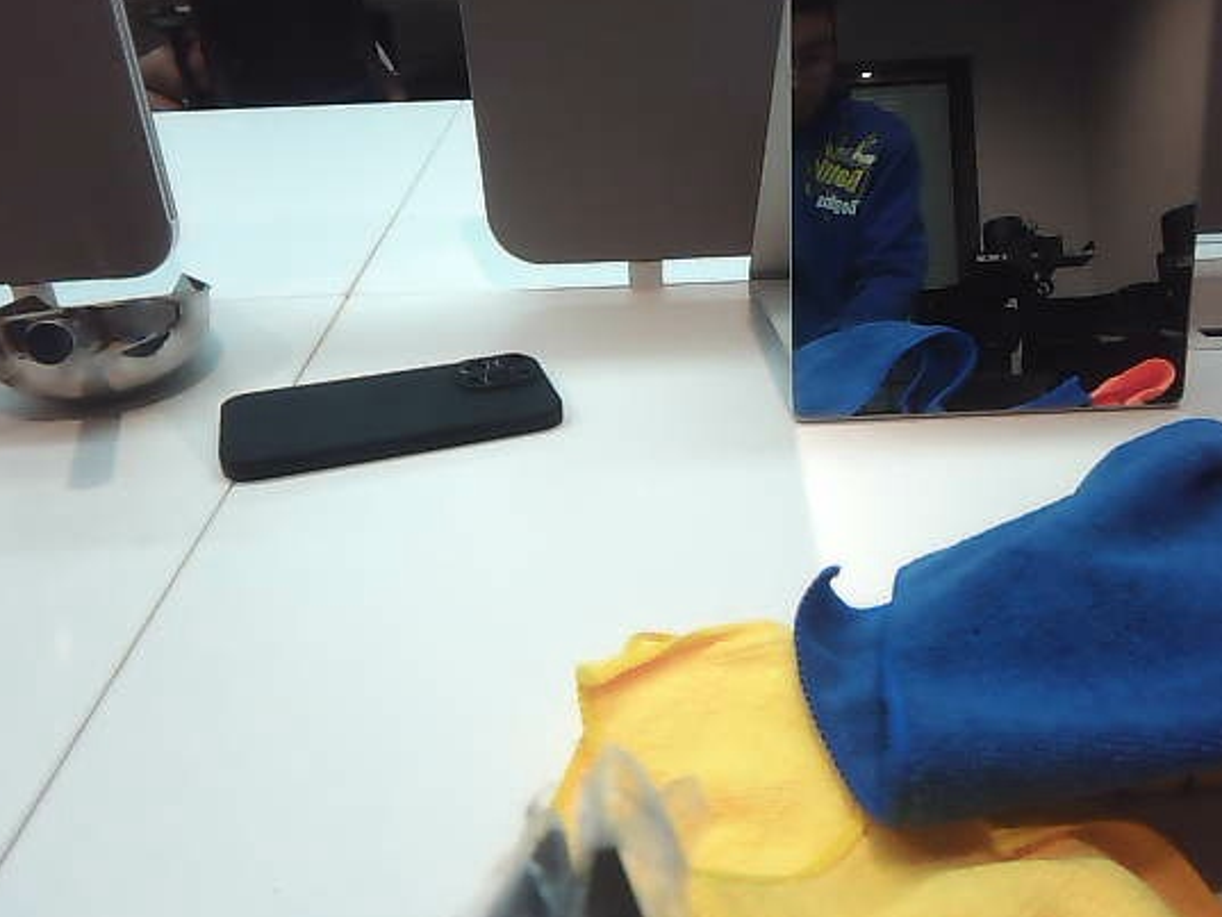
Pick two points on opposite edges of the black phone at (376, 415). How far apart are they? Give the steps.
Real span ≈ 16.1 cm
Edge pixels: (222, 441), (552, 386)
Apparent span = √((552 − 222)² + (441 − 386)²) = 335 px
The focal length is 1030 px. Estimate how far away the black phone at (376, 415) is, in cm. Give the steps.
Depth = focal length × real span / apparent span = 1030 × 16.1 / 335 = 49.5 cm
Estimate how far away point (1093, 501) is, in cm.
30.6
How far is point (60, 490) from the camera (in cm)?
47.6
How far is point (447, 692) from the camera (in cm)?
34.9
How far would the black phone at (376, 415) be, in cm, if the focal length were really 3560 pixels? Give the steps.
Depth = focal length × real span / apparent span = 3560 × 16.1 / 335 = 171.1 cm
